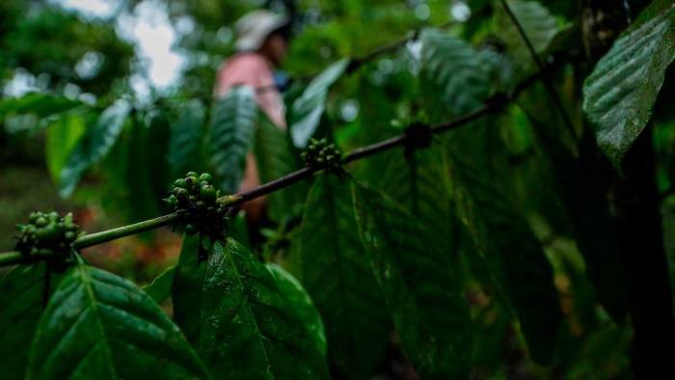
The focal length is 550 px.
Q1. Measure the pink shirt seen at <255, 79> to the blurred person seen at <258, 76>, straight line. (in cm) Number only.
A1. 5.4

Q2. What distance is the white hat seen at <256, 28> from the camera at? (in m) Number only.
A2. 2.667

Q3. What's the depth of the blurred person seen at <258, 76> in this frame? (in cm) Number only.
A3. 232.2

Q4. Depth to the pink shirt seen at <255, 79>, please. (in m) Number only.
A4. 2.273

